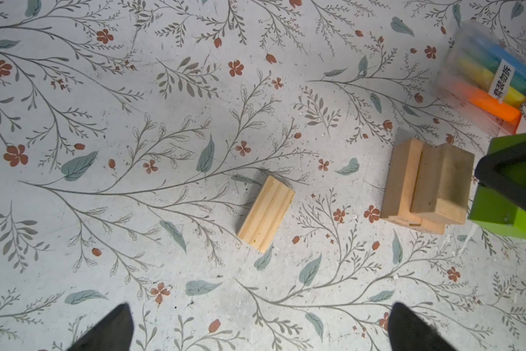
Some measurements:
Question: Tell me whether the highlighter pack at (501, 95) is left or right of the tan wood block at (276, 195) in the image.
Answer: Right.

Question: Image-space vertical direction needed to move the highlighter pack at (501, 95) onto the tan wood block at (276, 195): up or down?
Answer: Down.

